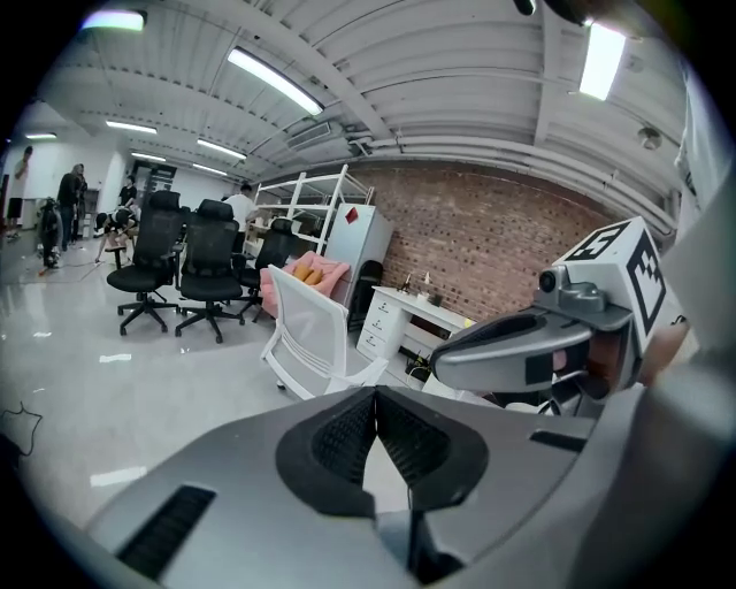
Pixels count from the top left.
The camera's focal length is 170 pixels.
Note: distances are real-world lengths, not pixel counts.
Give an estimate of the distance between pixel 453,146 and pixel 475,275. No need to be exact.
About 1.5 metres apart.
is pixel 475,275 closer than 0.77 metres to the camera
no
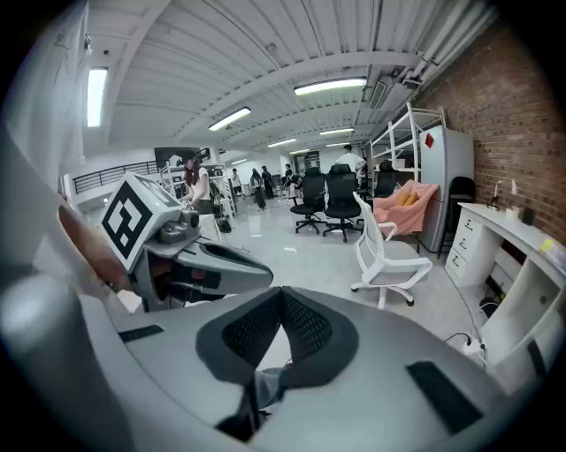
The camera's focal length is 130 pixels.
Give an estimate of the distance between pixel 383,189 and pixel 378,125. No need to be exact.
About 4.4 metres apart.
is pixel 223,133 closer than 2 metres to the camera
no
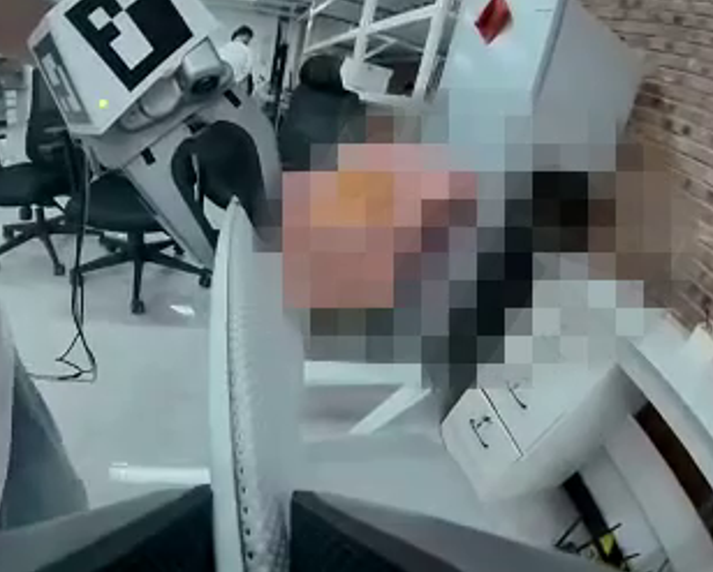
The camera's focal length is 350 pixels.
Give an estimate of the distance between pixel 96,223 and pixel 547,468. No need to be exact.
About 1.8 metres apart.
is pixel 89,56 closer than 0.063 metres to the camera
no
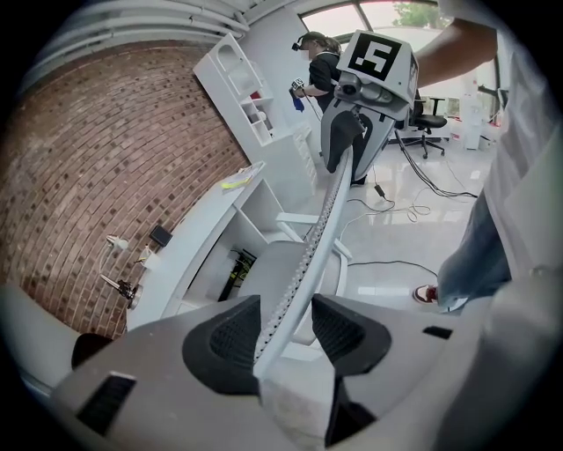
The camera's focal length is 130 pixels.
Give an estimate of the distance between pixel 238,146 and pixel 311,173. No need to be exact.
About 0.9 metres apart.
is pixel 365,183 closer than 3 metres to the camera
yes
